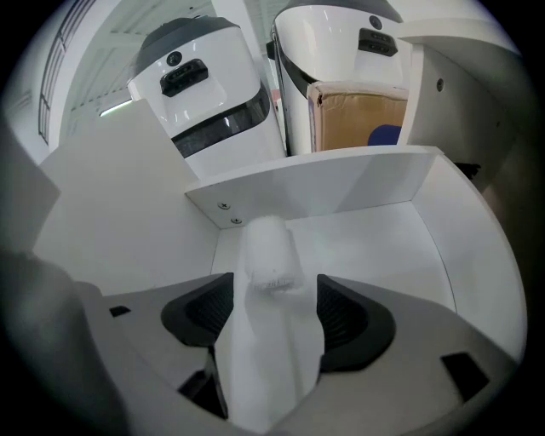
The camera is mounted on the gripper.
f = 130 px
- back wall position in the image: (341, 184)
